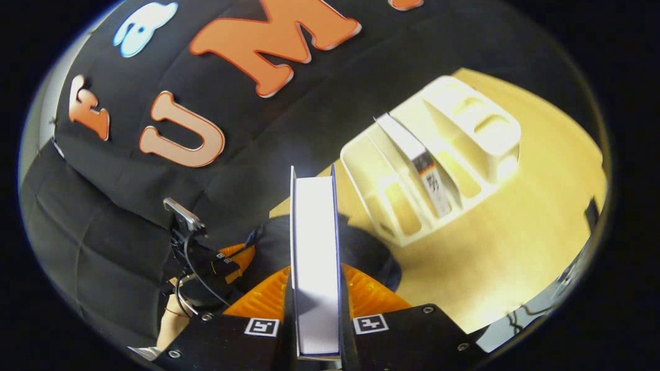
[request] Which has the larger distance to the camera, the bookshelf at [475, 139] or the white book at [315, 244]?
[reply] the bookshelf
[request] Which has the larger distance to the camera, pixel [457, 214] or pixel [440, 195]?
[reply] pixel [457, 214]
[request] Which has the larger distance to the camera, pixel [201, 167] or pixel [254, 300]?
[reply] pixel [201, 167]
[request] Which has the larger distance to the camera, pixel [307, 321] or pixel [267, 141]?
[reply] pixel [267, 141]
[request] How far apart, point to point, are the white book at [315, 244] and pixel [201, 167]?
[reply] about 64.1 centimetres
